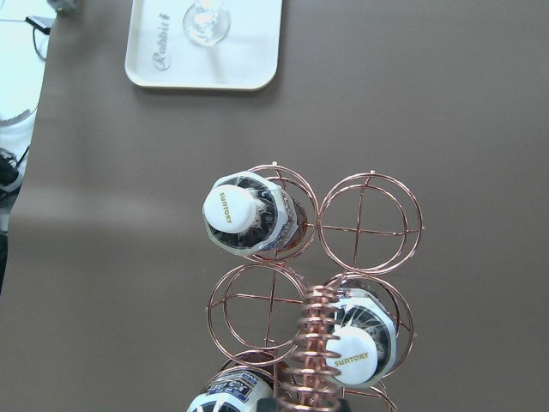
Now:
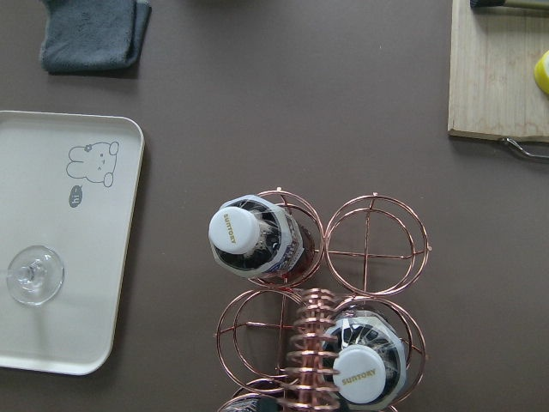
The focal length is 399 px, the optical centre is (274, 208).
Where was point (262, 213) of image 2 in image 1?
moved
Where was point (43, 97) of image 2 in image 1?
out of view
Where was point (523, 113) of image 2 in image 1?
out of view
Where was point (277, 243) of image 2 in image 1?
moved
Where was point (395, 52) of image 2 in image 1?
out of view
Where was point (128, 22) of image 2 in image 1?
out of view
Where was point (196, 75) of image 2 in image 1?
out of view
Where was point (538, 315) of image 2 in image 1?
out of view
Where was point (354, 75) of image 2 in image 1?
out of view
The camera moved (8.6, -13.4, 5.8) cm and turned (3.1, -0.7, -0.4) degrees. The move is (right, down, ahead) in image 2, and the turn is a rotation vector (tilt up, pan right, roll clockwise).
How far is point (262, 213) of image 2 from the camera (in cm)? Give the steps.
Match in image 1: it moved, so can't triangulate
Depth ≈ 30.0 cm
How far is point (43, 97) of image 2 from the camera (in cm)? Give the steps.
Match in image 1: out of view, so can't triangulate
Depth ≈ 52.5 cm
